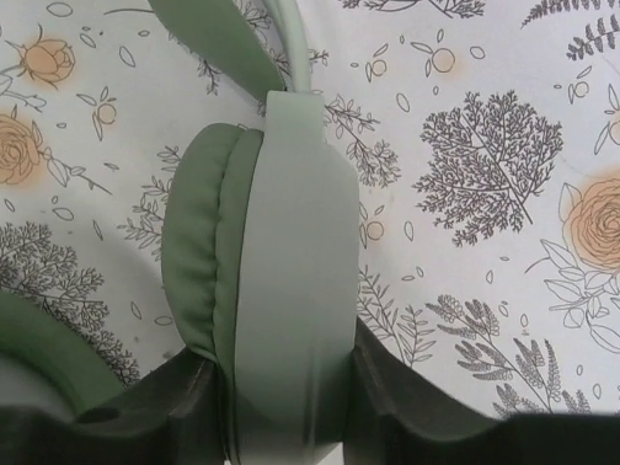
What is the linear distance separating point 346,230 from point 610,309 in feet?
0.528

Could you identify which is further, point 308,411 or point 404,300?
point 404,300

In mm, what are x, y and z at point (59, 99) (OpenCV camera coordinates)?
(-99, -53, 190)

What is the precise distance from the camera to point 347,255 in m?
0.108

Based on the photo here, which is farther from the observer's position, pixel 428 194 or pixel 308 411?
pixel 428 194

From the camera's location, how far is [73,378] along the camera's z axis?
18.7cm

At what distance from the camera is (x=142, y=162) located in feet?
0.636

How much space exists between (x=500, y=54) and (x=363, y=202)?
0.079 meters

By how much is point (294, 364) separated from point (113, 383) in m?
0.129

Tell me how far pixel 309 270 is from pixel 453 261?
0.383ft

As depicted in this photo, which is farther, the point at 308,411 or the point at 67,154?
the point at 67,154

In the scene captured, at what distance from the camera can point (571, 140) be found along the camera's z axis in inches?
7.95

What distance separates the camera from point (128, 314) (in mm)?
199

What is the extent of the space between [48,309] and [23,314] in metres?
0.012

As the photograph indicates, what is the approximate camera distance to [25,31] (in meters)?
0.187

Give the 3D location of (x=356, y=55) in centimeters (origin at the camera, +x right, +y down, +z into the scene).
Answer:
(1.8, -6.9, 19.5)

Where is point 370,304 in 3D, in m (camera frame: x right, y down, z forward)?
(0.026, 0.030, 0.204)

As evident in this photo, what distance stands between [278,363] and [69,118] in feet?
0.480

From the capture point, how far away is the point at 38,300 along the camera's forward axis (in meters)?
0.196

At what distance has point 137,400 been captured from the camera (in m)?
0.077

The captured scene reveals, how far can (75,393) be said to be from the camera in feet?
0.614
